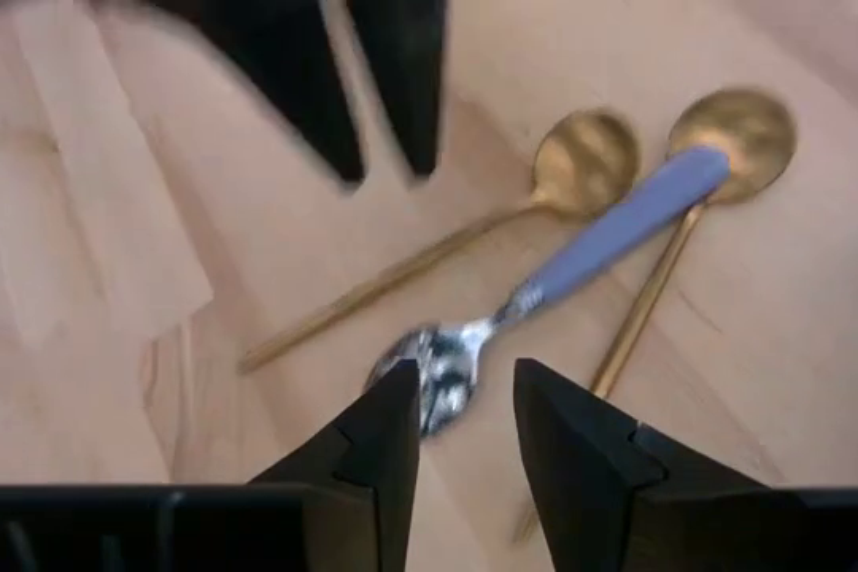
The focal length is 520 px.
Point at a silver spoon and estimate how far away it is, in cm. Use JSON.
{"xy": [445, 348], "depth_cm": 19.3}
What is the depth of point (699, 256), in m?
0.189
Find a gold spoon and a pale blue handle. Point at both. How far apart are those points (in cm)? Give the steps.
Gold spoon: at (590, 156), depth ≈ 20.0 cm
Pale blue handle: at (691, 173), depth ≈ 18.9 cm
Offset in the image plane ≈ 3.6 cm
Depth offset = 20.0 − 18.9 = 1.1 cm
Distance = √(offset in the image plane² + depth offset²) = √(3.6² + 1.1²) = 3.8 cm
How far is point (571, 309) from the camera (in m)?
0.192
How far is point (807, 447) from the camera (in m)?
0.162
